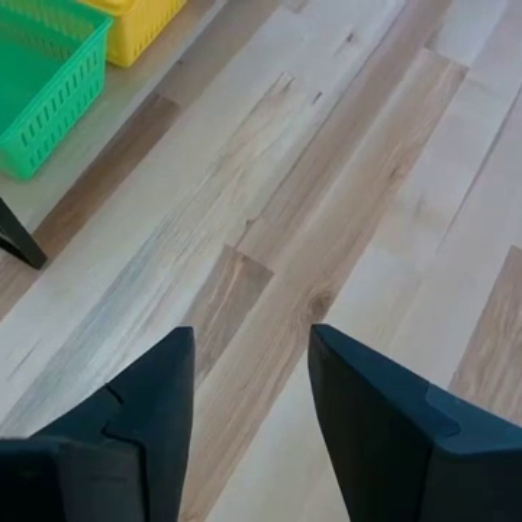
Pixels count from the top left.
> Would the part of the green basket at <2, 58> survive a crop that discards the left half of the image?
no
> Scanning sideways across the image, starting from which edge, left or right, would the yellow basket at <147, 26> turn up sooner?
left
